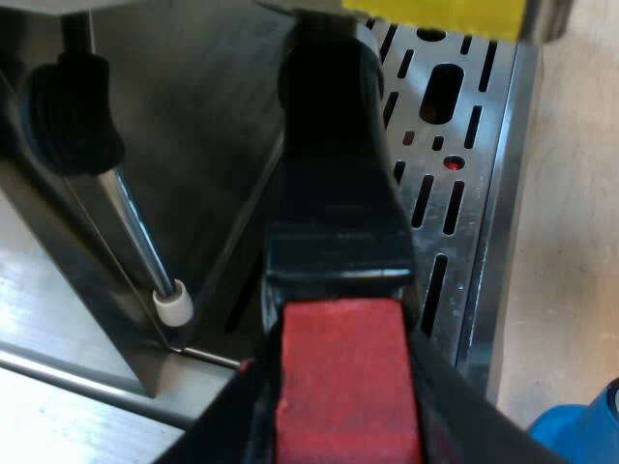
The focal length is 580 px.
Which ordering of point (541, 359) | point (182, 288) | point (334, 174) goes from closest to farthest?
point (334, 174) → point (182, 288) → point (541, 359)

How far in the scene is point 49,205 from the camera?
160mm

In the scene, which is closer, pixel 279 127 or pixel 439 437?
pixel 439 437

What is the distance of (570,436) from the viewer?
24.5 centimetres

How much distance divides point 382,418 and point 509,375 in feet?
0.760

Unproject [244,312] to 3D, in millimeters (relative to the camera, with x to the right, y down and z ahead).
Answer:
(-32, 29, 253)

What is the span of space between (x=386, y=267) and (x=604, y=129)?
1.209 ft

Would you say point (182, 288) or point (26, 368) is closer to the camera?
point (182, 288)

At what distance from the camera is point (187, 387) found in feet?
0.773

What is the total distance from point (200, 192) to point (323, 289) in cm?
14.9

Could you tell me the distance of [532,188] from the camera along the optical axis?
0.371 metres

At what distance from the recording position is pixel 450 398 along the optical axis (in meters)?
0.088

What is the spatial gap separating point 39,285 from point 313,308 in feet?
0.424

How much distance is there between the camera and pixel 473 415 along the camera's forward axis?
83mm

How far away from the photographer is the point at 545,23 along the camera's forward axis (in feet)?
0.254

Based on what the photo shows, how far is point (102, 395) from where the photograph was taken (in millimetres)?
238

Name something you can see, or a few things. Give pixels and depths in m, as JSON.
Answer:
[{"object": "slotted drip tray", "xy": [484, 193], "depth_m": 0.294}, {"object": "black knob", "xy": [73, 116], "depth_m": 0.142}, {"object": "steam wand", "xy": [145, 242], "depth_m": 0.189}, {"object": "espresso machine", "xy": [184, 126], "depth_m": 0.209}]

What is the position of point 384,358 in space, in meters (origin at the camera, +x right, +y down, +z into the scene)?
(0.010, 0.017, 0.088)
